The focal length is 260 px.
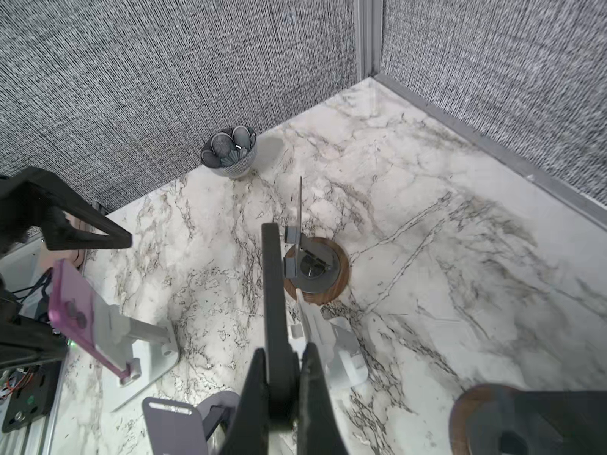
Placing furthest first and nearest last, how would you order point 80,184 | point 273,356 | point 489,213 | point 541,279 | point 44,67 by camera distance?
point 80,184, point 44,67, point 489,213, point 541,279, point 273,356

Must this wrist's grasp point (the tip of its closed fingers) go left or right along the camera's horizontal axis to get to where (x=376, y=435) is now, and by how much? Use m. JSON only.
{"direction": "right", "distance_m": 0.080}

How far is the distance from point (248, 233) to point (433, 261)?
0.27 m

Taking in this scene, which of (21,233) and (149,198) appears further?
(149,198)

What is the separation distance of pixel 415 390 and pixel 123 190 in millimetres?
678

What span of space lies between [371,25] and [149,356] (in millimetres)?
710

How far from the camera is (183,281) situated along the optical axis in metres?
0.39

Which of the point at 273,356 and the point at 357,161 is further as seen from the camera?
the point at 357,161

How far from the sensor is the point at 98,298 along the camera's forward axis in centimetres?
26.2

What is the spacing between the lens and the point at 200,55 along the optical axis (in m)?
0.47

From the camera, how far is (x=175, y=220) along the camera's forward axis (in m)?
0.47

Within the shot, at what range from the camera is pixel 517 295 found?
30.3cm

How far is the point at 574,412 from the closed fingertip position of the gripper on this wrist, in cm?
20.6

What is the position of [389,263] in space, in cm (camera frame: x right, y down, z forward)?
(10.7, 4.2, 34.7)

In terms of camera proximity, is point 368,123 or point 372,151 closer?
point 372,151

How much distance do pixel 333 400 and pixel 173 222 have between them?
0.39 m

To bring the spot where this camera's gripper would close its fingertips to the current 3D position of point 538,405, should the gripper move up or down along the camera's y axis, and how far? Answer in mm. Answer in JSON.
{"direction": "down", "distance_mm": 65}

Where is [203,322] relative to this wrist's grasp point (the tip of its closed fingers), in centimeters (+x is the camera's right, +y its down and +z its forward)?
(-13.1, 7.9, 25.5)

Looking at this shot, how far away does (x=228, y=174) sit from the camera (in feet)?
1.50

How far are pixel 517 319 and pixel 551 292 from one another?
0.153ft

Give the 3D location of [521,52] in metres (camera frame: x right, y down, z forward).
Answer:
(0.282, -0.216, 0.365)

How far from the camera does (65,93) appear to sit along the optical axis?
0.42 metres

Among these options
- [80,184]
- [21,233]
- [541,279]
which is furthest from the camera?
[80,184]

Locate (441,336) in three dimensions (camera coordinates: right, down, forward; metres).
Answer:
(0.143, 0.107, 0.294)

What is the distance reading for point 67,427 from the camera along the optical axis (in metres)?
0.31

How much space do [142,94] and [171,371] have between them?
1.575ft

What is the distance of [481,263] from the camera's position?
0.33m
